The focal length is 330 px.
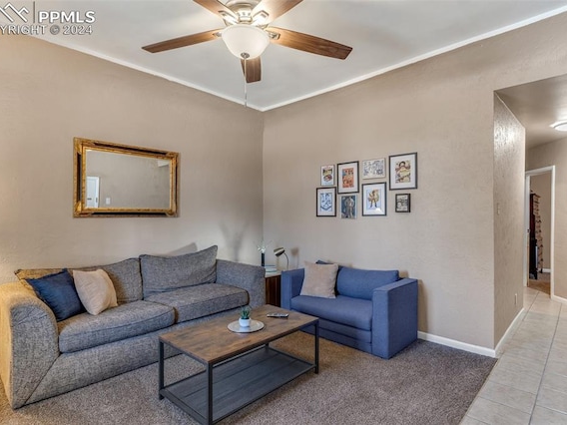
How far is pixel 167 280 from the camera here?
351 cm

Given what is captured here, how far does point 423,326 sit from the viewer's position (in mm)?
3348

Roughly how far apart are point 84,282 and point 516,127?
4.76 meters

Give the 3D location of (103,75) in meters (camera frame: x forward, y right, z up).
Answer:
(3.40, -1.86, 1.42)

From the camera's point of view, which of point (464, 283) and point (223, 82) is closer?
point (464, 283)

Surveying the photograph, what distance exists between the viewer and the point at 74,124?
3.23 m

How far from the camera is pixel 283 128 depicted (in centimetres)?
483

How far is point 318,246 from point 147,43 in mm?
2971

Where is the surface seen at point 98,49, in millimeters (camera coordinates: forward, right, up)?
(3266, -1833, 1617)

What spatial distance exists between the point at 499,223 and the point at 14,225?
14.6 ft

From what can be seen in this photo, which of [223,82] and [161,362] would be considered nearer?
[161,362]

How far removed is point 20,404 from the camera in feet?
7.09

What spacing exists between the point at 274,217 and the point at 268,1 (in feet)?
10.8

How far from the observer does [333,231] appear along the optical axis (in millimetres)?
4149

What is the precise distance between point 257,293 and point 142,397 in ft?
5.13

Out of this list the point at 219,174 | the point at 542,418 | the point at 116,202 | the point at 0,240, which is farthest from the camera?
the point at 219,174

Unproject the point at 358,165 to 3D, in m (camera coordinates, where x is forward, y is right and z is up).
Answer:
(3.90, 0.91, 0.57)

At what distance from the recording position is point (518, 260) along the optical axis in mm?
3923

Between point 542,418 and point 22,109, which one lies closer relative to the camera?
point 542,418

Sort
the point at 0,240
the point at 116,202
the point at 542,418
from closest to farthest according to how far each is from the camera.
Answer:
1. the point at 542,418
2. the point at 0,240
3. the point at 116,202

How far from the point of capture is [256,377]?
96.3 inches

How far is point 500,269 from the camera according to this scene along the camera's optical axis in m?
3.12

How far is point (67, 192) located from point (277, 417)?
9.11ft
